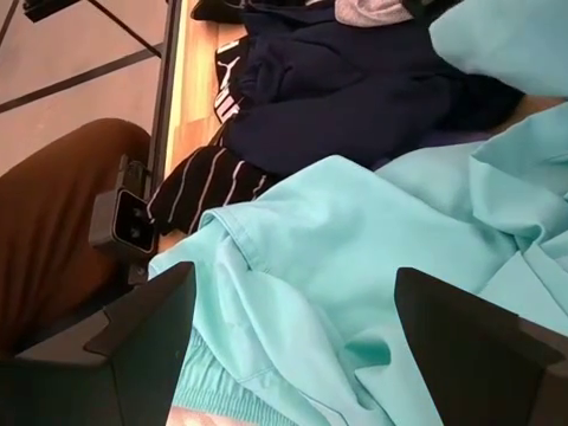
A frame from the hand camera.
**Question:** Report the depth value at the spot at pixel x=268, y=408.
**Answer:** 201 millimetres.

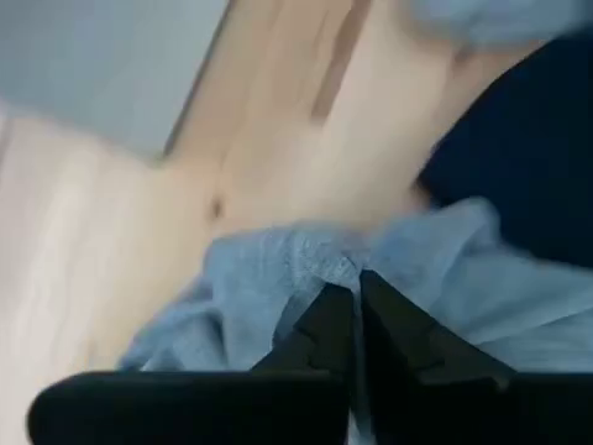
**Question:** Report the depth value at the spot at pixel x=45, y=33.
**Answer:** 244 millimetres.

